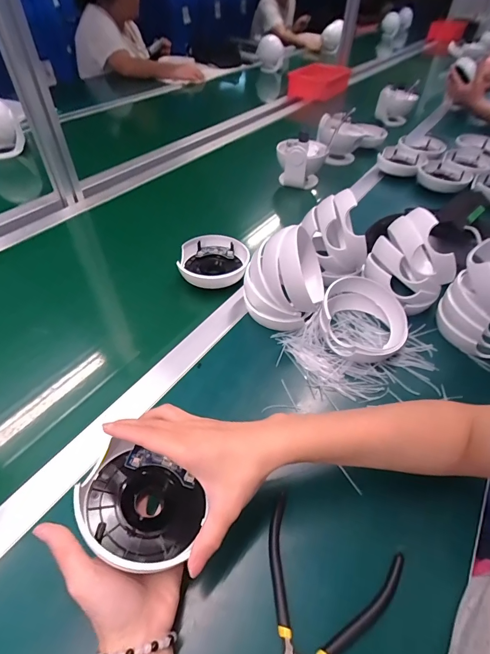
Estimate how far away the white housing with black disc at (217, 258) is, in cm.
57.7
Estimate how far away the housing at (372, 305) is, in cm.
48.2
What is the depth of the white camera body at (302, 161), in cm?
80.5
